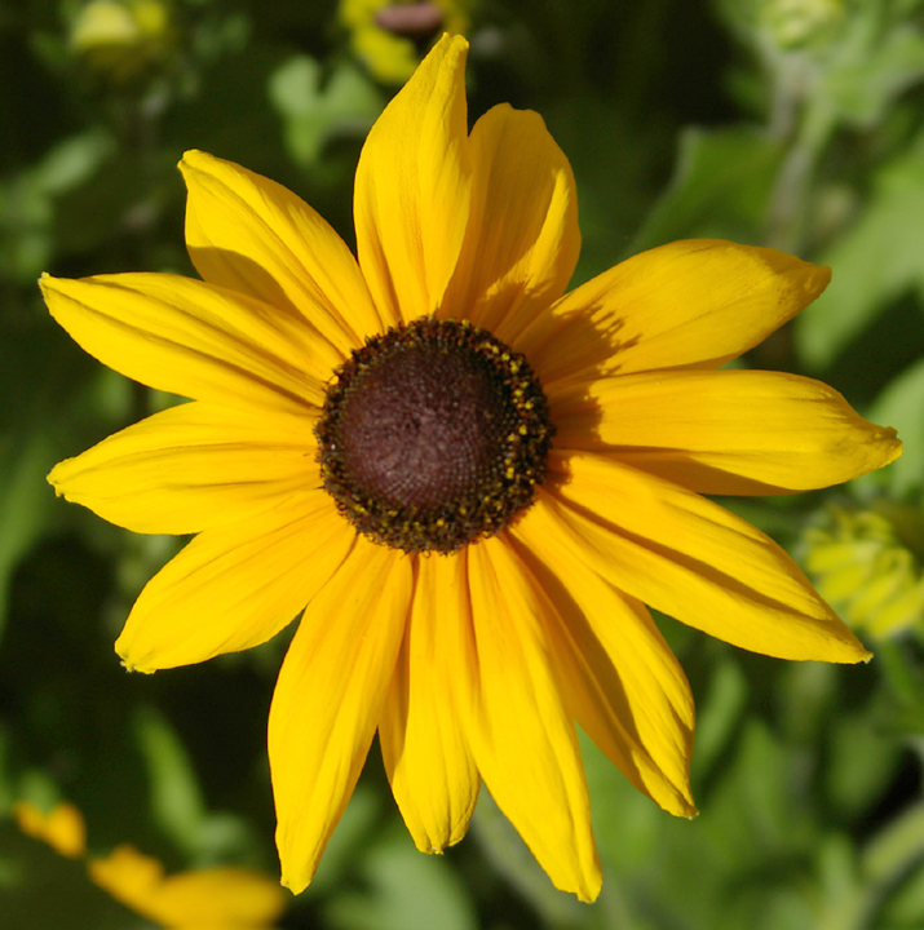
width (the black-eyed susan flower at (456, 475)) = 0.080 metres
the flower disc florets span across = 0.021 metres
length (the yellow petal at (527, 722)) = 0.031 metres
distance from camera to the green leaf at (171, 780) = 0.218 metres
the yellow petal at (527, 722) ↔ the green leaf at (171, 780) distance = 0.099 metres
